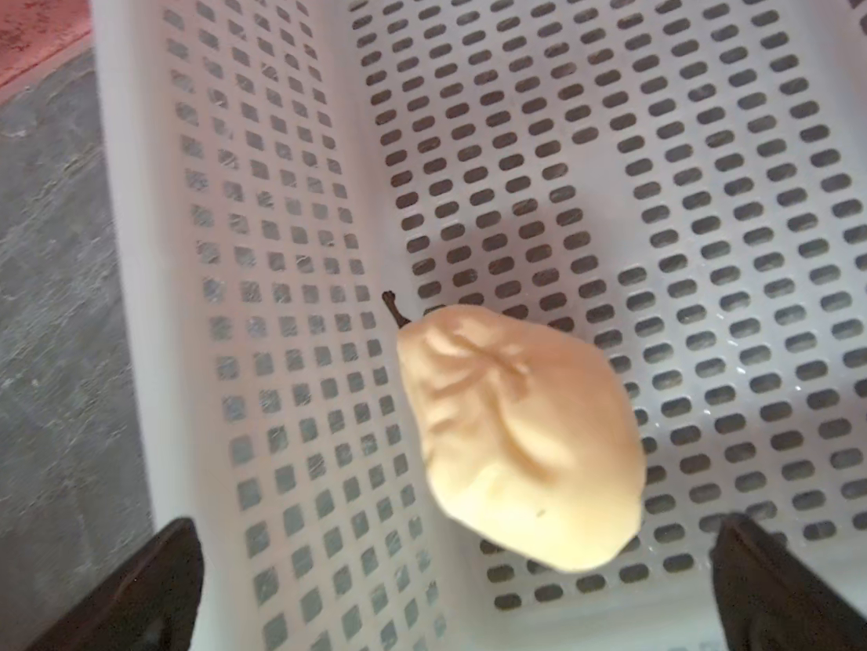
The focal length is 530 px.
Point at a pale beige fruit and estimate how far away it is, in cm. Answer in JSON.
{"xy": [535, 463], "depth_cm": 14.9}
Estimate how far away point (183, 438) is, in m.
0.13
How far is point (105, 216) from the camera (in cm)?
27.5
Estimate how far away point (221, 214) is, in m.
0.16
